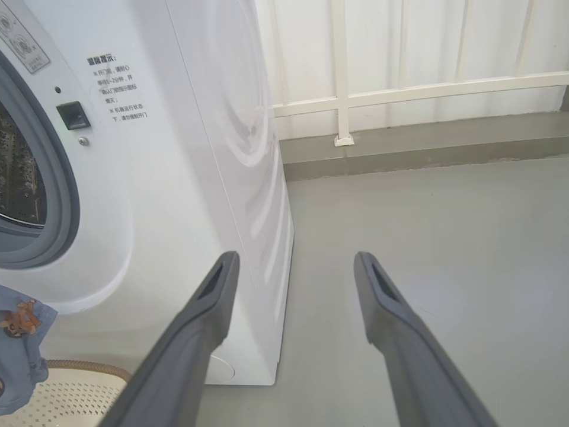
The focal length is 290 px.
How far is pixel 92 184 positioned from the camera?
0.283m

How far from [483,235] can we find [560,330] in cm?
25.1

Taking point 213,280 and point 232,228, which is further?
point 232,228

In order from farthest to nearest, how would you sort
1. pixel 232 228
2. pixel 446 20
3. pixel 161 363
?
pixel 446 20 > pixel 232 228 > pixel 161 363

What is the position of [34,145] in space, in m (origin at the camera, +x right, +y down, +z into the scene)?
(-0.228, -0.062, 0.259)

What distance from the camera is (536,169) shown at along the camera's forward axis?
825 millimetres

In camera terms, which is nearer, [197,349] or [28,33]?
[197,349]

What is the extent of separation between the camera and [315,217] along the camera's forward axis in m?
0.831

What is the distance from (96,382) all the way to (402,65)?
1059mm

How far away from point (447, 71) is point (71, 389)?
1201 millimetres

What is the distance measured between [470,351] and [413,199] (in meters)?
0.451

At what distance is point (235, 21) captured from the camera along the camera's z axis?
0.356 m

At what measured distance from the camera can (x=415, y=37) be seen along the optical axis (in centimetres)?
85.2

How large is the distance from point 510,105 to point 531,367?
36.98 inches

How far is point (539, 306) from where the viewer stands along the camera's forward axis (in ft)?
1.619

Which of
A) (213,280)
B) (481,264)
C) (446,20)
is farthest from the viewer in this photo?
(446,20)

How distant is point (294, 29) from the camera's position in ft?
2.821

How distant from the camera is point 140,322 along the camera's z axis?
377 mm

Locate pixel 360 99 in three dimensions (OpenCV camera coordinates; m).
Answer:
(0.244, -0.365, 0.931)

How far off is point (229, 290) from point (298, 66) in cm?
96.3

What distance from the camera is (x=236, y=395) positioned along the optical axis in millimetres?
470

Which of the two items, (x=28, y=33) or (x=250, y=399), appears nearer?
(x=28, y=33)

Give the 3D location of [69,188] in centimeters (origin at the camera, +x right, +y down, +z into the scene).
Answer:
(-21.5, -2.5, 28.9)
